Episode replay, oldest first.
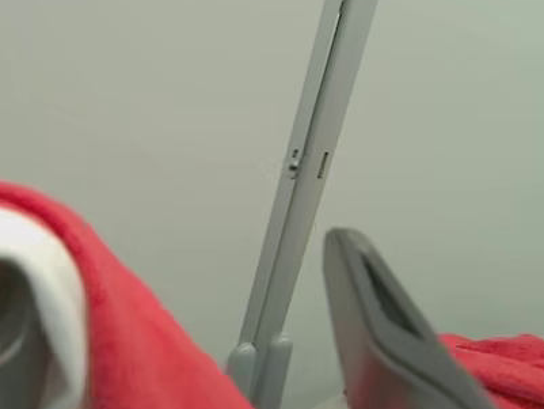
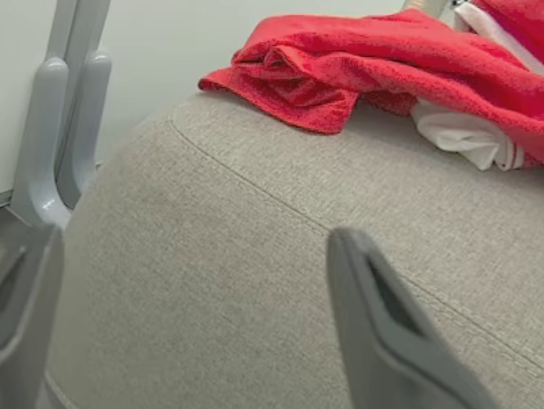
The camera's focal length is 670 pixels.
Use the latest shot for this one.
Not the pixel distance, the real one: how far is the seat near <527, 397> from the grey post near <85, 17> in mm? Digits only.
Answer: 537
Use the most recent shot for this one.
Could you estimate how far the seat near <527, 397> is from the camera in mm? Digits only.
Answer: 327
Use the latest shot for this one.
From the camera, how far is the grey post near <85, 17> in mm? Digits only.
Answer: 663
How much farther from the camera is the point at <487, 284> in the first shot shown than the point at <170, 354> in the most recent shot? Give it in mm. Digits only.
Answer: 820
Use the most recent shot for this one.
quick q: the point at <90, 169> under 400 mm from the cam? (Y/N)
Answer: N
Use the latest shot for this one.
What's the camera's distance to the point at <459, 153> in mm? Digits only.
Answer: 444
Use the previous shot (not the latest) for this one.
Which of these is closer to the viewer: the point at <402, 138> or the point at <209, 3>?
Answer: point at <209, 3>
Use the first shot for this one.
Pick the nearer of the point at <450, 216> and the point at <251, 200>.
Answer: point at <251, 200>
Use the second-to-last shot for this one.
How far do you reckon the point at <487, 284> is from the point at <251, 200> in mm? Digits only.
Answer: 607
